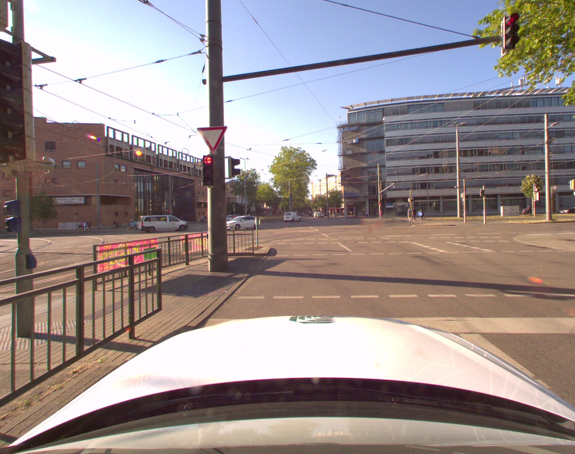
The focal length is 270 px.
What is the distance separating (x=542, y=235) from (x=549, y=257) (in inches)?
334

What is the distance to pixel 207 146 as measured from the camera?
7.55m

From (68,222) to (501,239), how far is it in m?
67.5

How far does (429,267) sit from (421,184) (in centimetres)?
6232

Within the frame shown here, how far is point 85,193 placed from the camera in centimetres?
5564

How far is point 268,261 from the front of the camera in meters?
9.18

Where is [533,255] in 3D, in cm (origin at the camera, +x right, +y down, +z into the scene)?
(813, 95, 848)

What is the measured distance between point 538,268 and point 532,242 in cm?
702

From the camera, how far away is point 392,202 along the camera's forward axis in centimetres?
6009

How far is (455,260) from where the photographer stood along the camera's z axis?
8.28m

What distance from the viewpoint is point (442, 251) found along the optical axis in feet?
32.5

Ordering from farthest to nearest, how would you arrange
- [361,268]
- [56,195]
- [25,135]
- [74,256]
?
[56,195], [74,256], [361,268], [25,135]

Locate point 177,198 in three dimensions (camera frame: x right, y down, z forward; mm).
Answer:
(-28222, -7311, 73267)

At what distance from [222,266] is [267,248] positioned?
382 cm

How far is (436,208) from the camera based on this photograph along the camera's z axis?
201ft

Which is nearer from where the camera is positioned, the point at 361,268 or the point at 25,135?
the point at 25,135

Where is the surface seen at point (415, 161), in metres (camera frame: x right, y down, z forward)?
(27.75, -13.95, 56.24)

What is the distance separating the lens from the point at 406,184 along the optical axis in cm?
5693

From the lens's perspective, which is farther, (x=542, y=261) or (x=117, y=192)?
(x=117, y=192)

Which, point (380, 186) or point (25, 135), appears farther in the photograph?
point (380, 186)

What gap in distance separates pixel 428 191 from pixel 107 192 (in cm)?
6558

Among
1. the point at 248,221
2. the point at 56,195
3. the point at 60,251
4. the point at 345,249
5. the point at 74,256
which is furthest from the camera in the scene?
the point at 56,195

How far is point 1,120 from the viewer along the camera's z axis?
356cm
